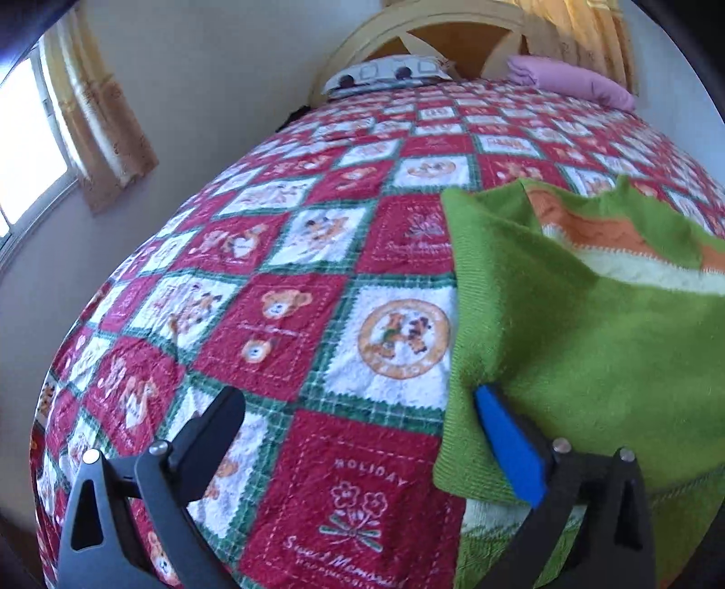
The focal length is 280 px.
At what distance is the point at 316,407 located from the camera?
125mm

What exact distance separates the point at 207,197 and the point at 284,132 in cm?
40.8

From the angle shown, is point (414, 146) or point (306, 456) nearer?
point (306, 456)

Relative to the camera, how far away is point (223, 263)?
0.790 feet

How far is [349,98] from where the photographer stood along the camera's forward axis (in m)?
0.950

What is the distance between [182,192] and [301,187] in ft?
3.901

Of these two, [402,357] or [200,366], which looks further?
[200,366]

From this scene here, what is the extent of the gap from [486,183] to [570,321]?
162 mm

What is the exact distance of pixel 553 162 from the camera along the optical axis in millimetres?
224

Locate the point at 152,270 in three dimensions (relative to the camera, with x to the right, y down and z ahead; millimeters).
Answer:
(-264, -50, 292)

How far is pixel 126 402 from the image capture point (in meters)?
0.154

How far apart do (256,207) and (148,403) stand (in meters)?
0.249

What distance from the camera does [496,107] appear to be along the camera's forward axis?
1.454 ft

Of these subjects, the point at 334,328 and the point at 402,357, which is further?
the point at 334,328

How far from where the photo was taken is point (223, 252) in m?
0.255

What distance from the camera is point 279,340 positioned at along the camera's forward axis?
0.159 meters

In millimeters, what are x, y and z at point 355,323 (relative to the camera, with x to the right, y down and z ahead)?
(1, 8, 152)
